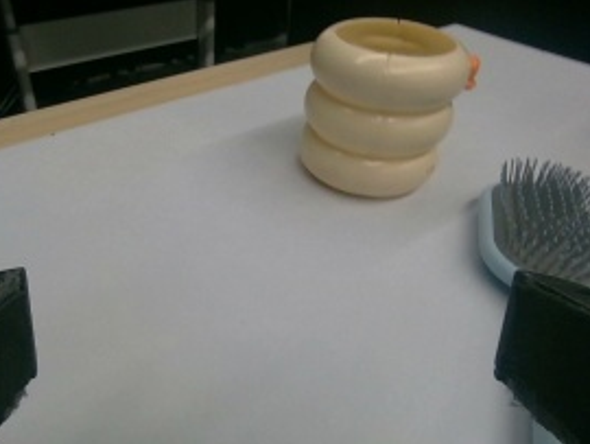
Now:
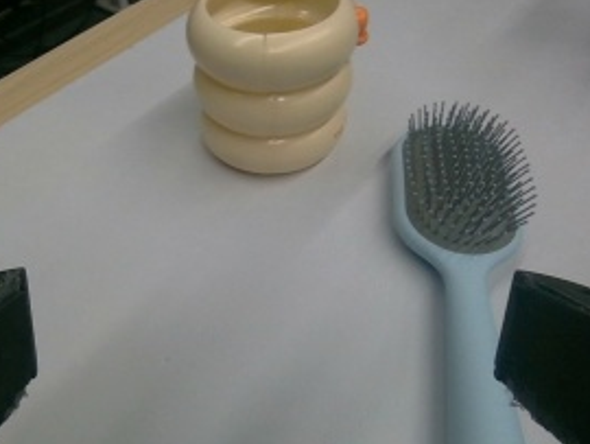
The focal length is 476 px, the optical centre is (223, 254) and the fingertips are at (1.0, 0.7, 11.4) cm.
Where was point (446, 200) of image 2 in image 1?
[536, 237]
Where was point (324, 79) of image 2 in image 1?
[430, 110]
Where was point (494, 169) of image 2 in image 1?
[587, 218]
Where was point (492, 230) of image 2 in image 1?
[582, 268]
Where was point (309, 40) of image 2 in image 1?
[425, 69]
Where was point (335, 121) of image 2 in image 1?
[429, 158]
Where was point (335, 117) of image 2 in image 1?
[429, 154]
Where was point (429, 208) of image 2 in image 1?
[518, 241]
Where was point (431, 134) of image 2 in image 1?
[524, 180]
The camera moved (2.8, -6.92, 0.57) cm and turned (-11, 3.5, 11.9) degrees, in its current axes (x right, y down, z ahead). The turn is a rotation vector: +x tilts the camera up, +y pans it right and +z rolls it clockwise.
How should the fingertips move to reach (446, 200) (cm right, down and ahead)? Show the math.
In image 1: (536, 237)
Lens distortion: small
With the camera's turn undone = (536, 237) rotated by (11, -3.5, -11.9) degrees = (487, 85)
Parallax in y = 85 − 200 = -115 px
Pixels from centre = 85 − 254 = -169 px
Depth = (focal length × move down − pixels from centre × move ahead) / parallax = (476 × (-6.92) − (-169) × 0.57) / (-115) = (-3293.92 − (-96.33)) / (-115) = -3197.59 / (-115) = 27.8 cm
Right of the camera = (x − centre x) × depth / focal length = (446 − 223) × 27.8 / 476 = 13.0 cm
Down from the camera = (y − centre y) × depth / focal length = (200 − 254) × 27.8 / 476 = -3.2 cm
Offset = (right, down, depth) − fingertips = (13.0, -3.2, 27.8) − (1.0, 0.7, 11.4) = (12.0, -3.9, 16.4) cm
If I closed now, would that point be between the fingertips? no
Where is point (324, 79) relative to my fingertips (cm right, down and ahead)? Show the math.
In image 1: (430, 110)
Lens distortion: small
With the camera's turn undone = (430, 110) rotated by (11, -3.5, -11.9) degrees = (367, -33)
Parallax in y = -33 − 79 = -112 px
Pixels from centre = -33 − 254 = -287 px
Depth = (focal length × move down − pixels from centre × move ahead) / parallax = (476 × (-6.92) − (-287) × 0.57) / (-112) = (-3293.92 − (-163.59)) / (-112) = -3130.33 / (-112) = 27.9 cm
Right of the camera = (x − centre x) × depth / focal length = (324 − 223) × 27.9 / 476 = 5.9 cm
Down from the camera = (y − centre y) × depth / focal length = (79 − 254) × 27.9 / 476 = -10.3 cm
Offset = (right, down, depth) − fingertips = (5.9, -10.3, 27.9) − (1.0, 0.7, 11.4) = (4.9, -11.0, 16.5) cm
If I closed now, would that point be between the fingertips? no
